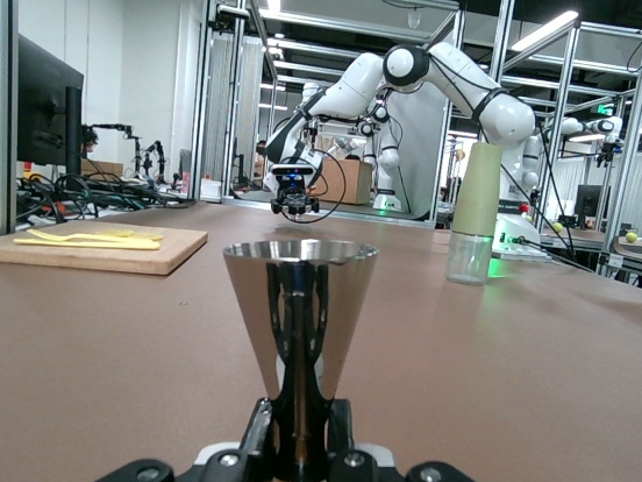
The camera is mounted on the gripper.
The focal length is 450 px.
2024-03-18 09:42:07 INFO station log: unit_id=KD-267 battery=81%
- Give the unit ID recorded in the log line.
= The unit ID is KD-267.
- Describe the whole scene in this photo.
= A gripper at the bottom of the view is in front of a shiny metal cone-shaped cup over a brown tabletop. A wooden board with yellow utensils lies on the left, and a green and clear cup-like object stands on the right. Behind them are a white robot arm, a monitor, tangled cables and metal framing in a lab-like room.
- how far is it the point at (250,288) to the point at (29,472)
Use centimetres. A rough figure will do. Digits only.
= 15
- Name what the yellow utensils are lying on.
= A wooden board
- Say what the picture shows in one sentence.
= A robot workspace with a metallic cone-shaped cup close to the camera, a few items on a brown table, and white robot arms in the background.
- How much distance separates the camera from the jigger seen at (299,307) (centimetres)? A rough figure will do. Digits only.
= 12
